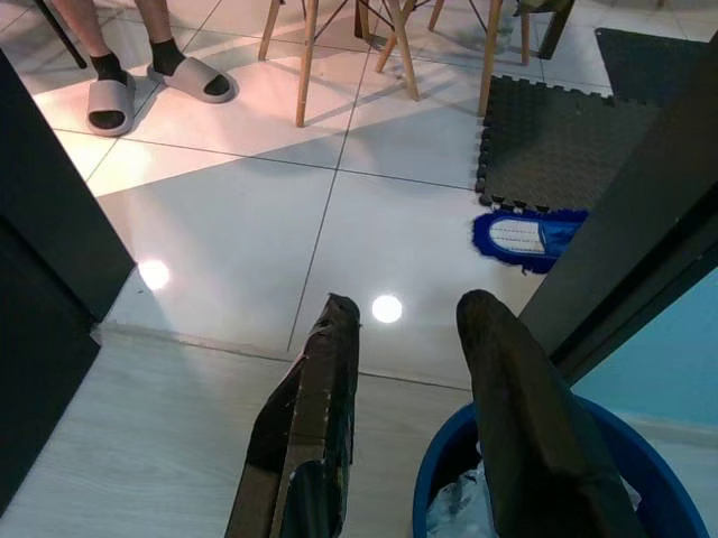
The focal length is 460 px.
Is the surface at x=384, y=89 further away from the camera than the bin at x=442, y=489? (Y/N) -> Y
What depth does the camera see the surface at x=320, y=87 at? -> 1.350 meters
Can you tell how far the surface at x=274, y=72 is from the camera? -> 1.382 meters
Tell me: the surface at x=478, y=256 or the surface at x=675, y=494, which is nearer the camera? -> the surface at x=675, y=494
What's the as-the-crow-flies distance from the bin at x=442, y=489 to the surface at x=478, y=256? -> 0.551 meters
From where this photo was taken, how far away is the surface at x=241, y=209? -> 1.058 meters
